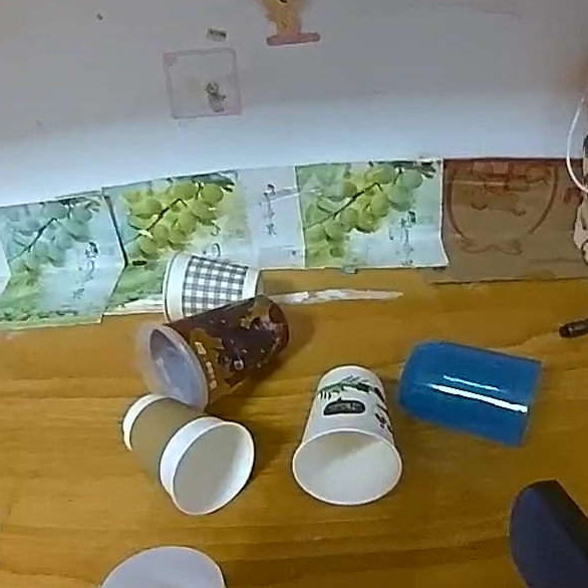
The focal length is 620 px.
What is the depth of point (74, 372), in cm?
57.2
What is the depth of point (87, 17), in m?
0.543
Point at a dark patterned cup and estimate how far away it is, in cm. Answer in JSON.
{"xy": [216, 346], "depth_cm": 47.7}
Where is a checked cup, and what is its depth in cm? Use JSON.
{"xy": [208, 284], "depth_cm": 56.4}
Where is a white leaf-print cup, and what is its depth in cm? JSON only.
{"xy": [348, 434], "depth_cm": 38.8}
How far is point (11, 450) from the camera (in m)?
0.499
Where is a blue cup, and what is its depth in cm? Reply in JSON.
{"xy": [469, 391], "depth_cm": 42.4}
